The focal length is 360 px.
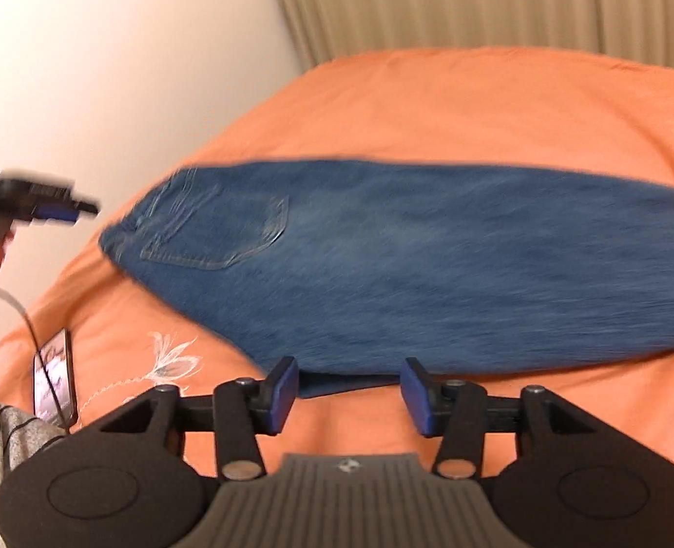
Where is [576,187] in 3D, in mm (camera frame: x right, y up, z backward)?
(244, 90, -306)

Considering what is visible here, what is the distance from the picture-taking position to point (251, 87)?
1358 mm

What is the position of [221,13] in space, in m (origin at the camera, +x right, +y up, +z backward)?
(-0.475, 1.059, -1.145)

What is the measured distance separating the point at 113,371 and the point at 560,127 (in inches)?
23.37

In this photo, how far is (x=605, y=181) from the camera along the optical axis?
295 millimetres

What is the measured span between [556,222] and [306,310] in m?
0.23

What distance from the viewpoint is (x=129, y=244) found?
37.4 centimetres

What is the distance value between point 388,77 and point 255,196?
46.9 cm

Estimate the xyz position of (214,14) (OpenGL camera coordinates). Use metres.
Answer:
(-0.496, 1.037, -1.120)

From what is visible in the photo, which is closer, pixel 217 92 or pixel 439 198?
pixel 439 198

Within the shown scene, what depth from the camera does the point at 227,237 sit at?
35.1 cm

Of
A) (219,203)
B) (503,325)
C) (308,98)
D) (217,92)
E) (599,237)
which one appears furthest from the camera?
(217,92)

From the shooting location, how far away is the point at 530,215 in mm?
296

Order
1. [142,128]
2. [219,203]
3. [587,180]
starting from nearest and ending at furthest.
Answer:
[587,180], [219,203], [142,128]

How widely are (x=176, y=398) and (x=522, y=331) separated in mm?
199

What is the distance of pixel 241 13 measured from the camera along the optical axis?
3.996ft

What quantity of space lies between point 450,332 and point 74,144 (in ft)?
3.86

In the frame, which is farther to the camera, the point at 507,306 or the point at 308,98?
the point at 308,98

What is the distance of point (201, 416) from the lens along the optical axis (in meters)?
0.08

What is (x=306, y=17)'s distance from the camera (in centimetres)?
134.8

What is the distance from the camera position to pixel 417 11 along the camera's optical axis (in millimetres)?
1185

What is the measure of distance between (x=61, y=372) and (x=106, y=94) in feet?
3.36

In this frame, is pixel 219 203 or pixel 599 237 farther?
pixel 219 203
